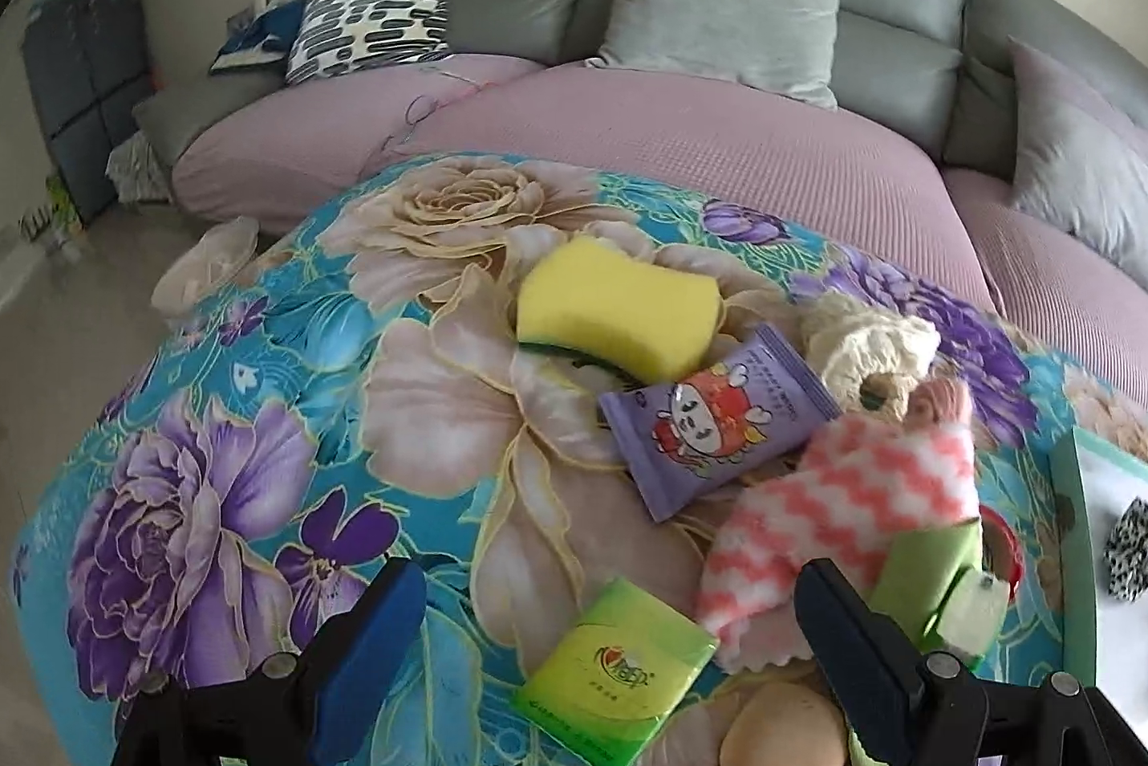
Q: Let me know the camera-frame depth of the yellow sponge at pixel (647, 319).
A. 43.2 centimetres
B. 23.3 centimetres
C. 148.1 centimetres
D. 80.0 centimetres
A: B.
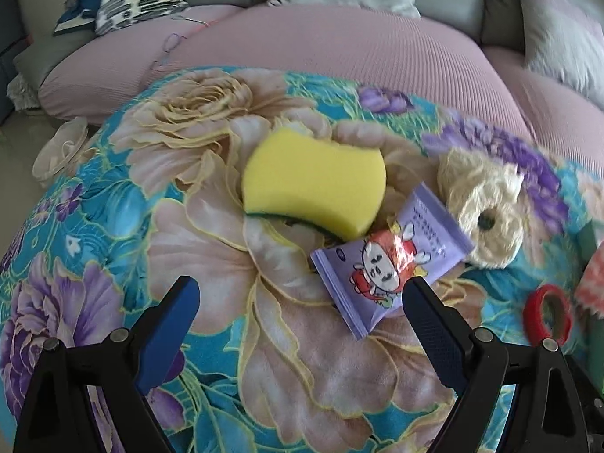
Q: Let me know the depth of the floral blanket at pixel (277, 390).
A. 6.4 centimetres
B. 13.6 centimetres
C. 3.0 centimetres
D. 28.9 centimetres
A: B.
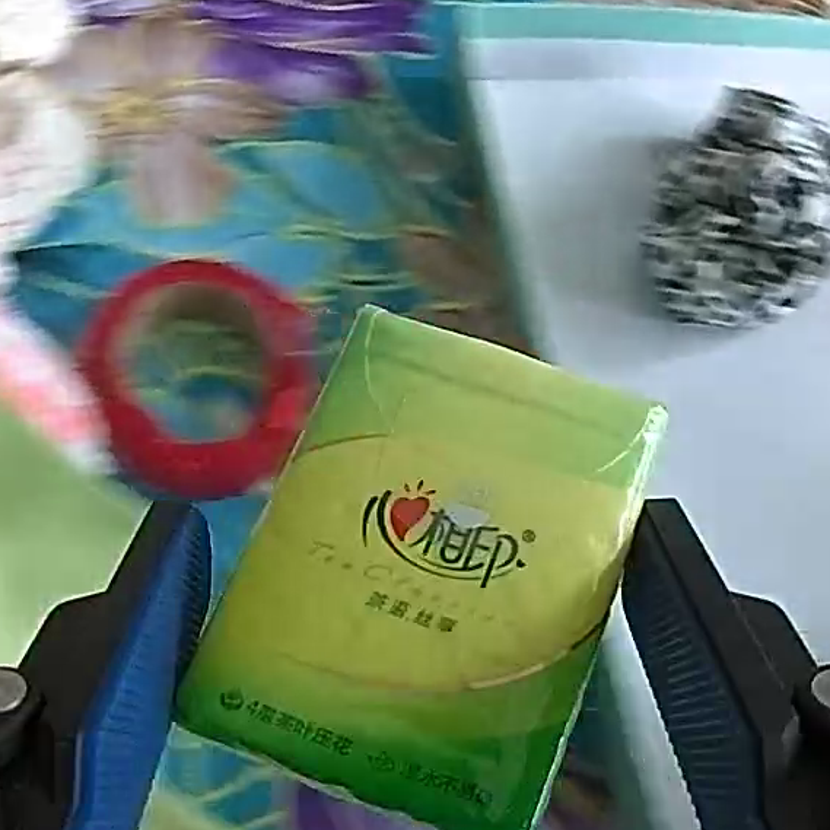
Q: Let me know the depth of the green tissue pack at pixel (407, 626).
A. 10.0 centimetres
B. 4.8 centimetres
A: A.
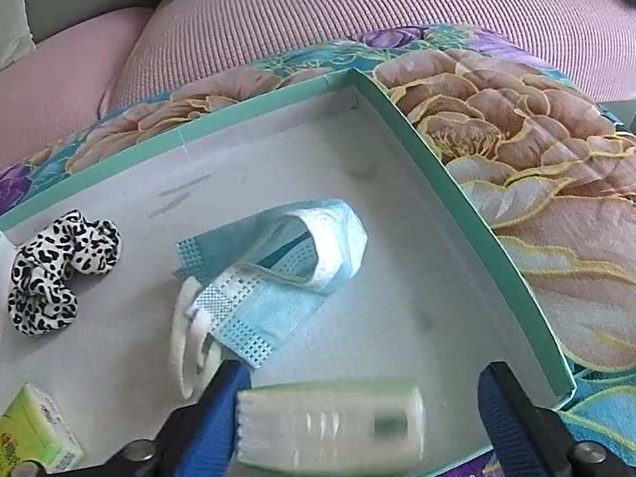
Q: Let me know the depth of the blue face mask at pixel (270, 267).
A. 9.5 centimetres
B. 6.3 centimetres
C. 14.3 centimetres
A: C.
